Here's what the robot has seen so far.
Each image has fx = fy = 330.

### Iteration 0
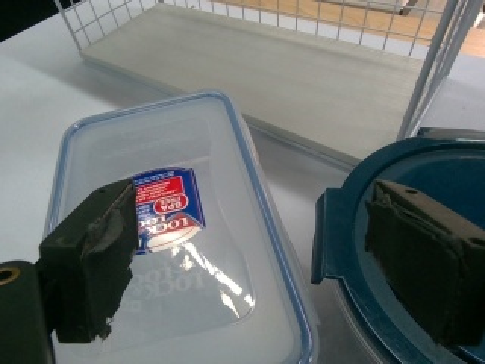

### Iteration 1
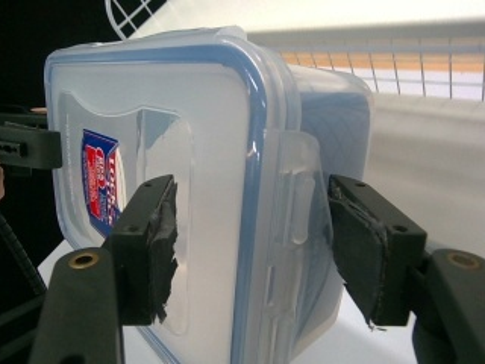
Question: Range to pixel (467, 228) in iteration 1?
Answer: About 25.9 cm

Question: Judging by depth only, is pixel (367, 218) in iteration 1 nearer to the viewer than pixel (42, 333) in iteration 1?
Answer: No

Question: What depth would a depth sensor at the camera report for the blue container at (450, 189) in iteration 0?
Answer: About 18.4 cm

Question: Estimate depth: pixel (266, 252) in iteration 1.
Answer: About 8.4 cm

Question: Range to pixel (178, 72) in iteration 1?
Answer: About 9.8 cm

